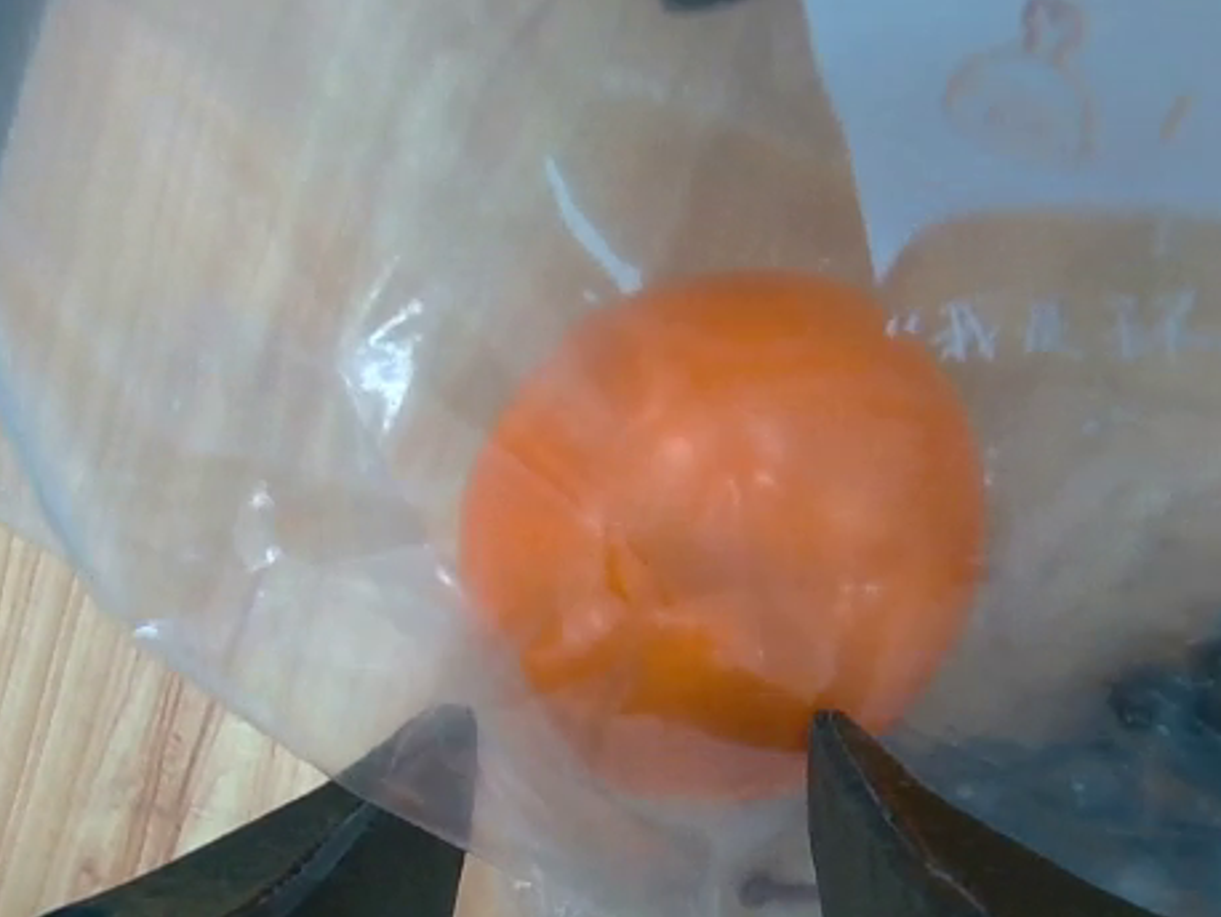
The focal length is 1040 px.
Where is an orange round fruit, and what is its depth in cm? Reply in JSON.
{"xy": [723, 521], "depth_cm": 15.0}
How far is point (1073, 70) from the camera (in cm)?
18.6
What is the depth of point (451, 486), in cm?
19.7
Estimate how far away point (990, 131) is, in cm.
18.7
